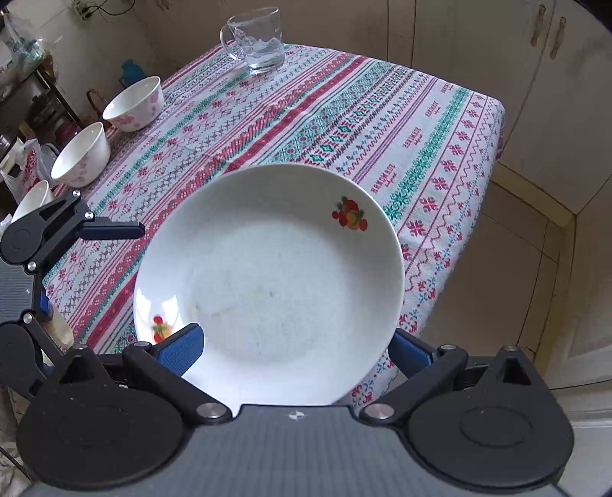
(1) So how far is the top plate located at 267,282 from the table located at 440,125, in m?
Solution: 0.259 meters
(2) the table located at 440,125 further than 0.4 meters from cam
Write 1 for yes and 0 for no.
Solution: 0
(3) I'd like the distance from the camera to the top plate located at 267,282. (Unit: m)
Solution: 0.189 meters
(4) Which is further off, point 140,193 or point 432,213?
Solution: point 140,193
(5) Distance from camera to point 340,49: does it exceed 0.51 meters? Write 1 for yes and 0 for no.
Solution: 1
